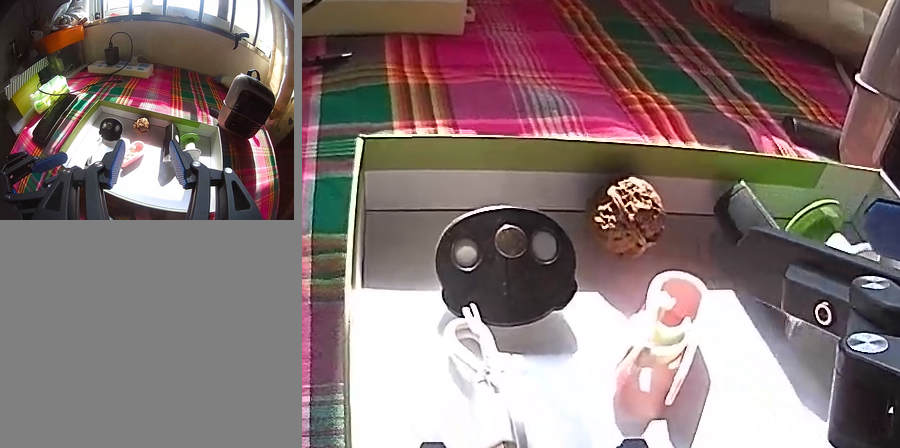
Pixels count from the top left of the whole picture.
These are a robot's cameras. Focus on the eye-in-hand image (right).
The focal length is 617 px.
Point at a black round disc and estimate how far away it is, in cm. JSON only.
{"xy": [505, 263], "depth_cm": 20.3}
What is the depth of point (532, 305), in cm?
20.2
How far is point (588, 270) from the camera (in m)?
0.231
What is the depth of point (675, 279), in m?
0.211
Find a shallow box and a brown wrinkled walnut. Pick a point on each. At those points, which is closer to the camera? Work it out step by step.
Shallow box: pixel (373, 322), depth ≈ 19.7 cm
Brown wrinkled walnut: pixel (630, 215), depth ≈ 22.1 cm
Comparison: 19.7 < 22.1
Answer: shallow box
